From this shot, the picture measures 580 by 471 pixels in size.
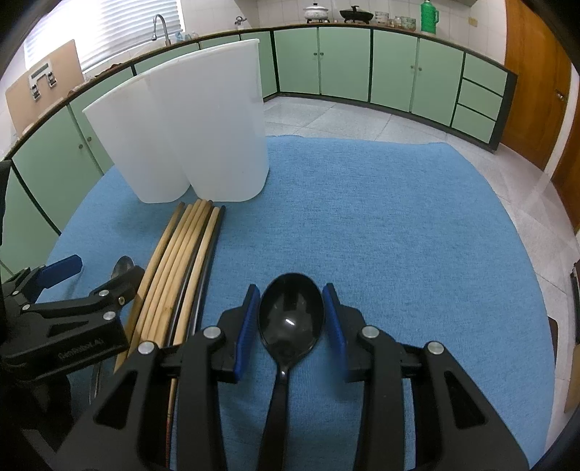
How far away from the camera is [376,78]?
1.340 metres

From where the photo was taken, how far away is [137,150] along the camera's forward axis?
0.136 m

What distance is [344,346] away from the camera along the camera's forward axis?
0.234ft

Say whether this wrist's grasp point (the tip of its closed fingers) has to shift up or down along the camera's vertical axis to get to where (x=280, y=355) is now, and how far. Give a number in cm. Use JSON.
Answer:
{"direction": "down", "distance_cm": 2.1}

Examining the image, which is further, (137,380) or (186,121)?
(186,121)

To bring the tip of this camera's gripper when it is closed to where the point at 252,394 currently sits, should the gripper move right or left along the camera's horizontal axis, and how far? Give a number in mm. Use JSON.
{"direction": "left", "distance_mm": 21}

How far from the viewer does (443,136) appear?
126.7 cm

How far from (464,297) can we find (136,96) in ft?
0.837

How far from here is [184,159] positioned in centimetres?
14.9

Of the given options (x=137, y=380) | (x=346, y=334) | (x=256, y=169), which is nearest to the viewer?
(x=137, y=380)

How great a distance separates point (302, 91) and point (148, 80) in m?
2.143

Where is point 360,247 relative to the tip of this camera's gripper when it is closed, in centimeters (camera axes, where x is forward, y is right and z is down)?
(1.4, 4.5, -2.9)

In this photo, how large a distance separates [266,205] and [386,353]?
138 mm

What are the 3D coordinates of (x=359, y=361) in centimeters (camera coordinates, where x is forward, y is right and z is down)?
(6.5, 2.3, 4.2)

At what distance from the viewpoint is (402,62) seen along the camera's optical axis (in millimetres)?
1112

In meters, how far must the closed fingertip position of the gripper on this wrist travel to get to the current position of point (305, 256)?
0.029

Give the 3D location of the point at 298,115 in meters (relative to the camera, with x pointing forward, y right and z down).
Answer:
(1.509, 0.058, -0.922)

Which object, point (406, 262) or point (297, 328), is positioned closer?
point (297, 328)

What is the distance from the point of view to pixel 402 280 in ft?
0.410

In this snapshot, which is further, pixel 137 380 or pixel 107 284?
pixel 107 284

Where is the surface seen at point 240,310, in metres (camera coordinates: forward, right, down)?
(0.094, -0.023, 0.032)

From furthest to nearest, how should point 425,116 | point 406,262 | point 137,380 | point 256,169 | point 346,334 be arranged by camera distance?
point 425,116, point 256,169, point 406,262, point 346,334, point 137,380

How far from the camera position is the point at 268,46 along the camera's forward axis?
1463mm

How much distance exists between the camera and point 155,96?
0.326 ft

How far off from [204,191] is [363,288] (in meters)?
0.143

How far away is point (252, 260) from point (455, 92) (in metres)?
1.872

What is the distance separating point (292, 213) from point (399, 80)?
1.808 m
